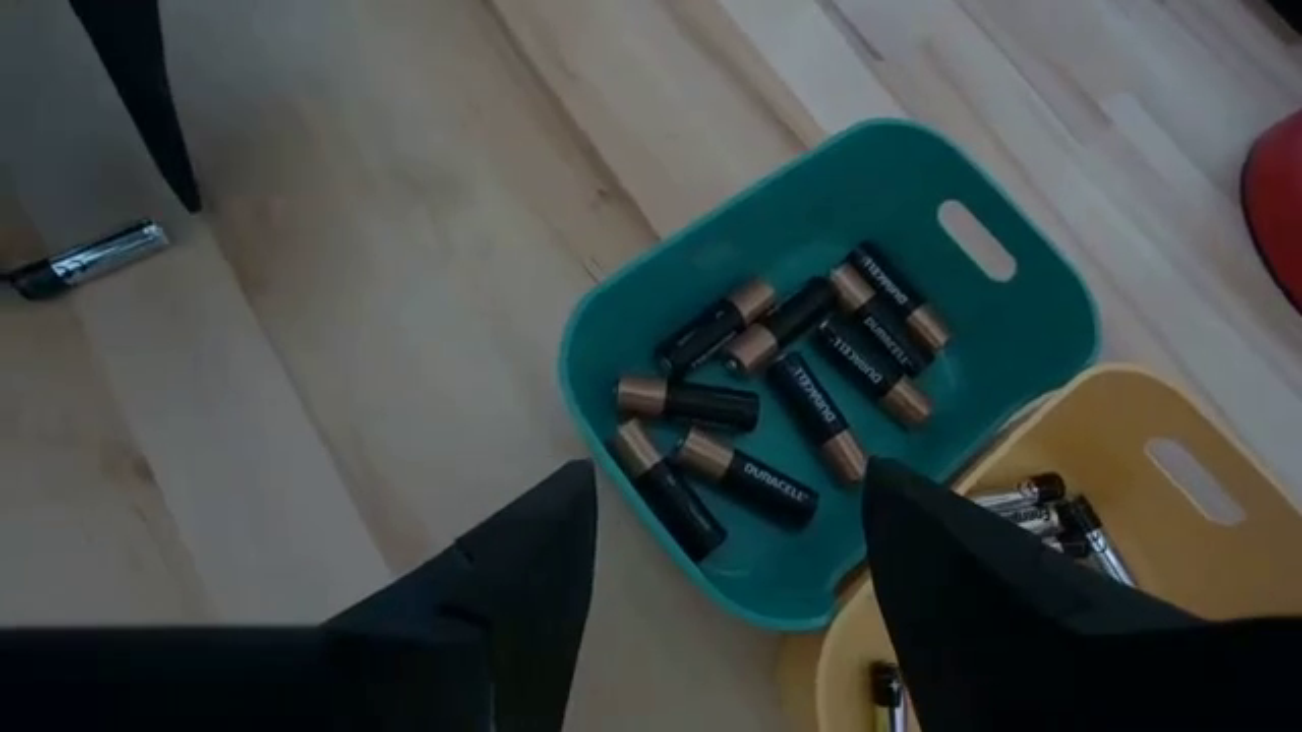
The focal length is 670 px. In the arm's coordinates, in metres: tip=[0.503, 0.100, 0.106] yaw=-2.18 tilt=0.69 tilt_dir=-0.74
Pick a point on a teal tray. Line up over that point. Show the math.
Teal tray: pixel (672, 306)
Spot straight below the gripper: (654, 534)
Gap right in the picture ≈ 0.003 m
Gap up in the picture ≈ 0.072 m
Picture right, in the arm's axes = (cos(yaw), sin(yaw)) = (cos(-2.18), sin(-2.18)) = (-0.572, -0.820)
Picture up, in the arm's axes = (-sin(yaw), cos(yaw)) = (0.820, -0.572)
Move = gap right * picture right + gap up * picture up = 0.003 * (-0.572, -0.820) + 0.072 * (0.820, -0.572) = (0.057, -0.044) m
New position = tip + move = (0.503, 0.100) + (0.057, -0.044) = (0.560, 0.056) m
Length of the move = sqrt(0.057^2 + (-0.044)^2) = 0.072 m
Lined up before moving (within 0.02 m)? 0.072 >= 0.02, so no
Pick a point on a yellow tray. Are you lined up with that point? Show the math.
Yellow tray: pixel (1180, 554)
Spot straight below the gripper: (654, 534)
Gap right in the picture ≈ 0.173 m
Gap up in the picture ≈ -0.005 m
Picture right, in the arm's axes = (cos(yaw), sin(yaw)) = (cos(-2.18), sin(-2.18)) = (-0.572, -0.820)
Picture up, in the arm's axes = (-sin(yaw), cos(yaw)) = (0.820, -0.572)
Move = gap right * picture right + gap up * picture up = 0.173 * (-0.572, -0.820) + (-0.005) * (0.820, -0.572) = (-0.103, -0.139) m
New position = tip + move = (0.503, 0.100) + (-0.103, -0.139) = (0.400, -0.039) m
Length of the move = sqrt((-0.103)^2 + (-0.139)^2) = 0.173 m
Lined up (within 0.02 m)? 0.173 >= 0.02, so no
